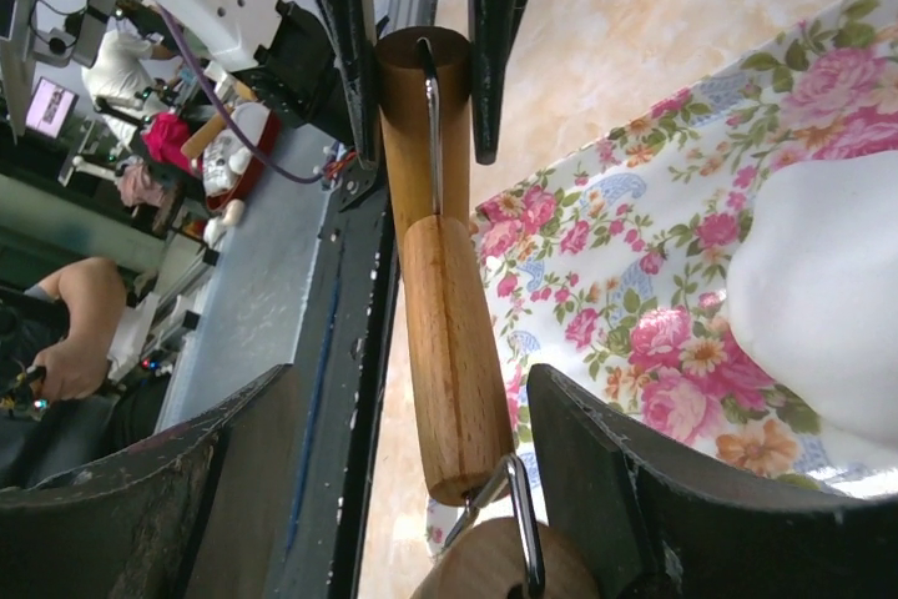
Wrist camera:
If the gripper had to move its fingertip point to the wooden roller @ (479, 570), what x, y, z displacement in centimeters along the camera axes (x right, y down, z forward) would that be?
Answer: (1.3, 2.6, -5.5)
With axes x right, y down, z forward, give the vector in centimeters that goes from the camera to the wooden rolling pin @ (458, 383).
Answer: (0.8, 2.1, 13.8)
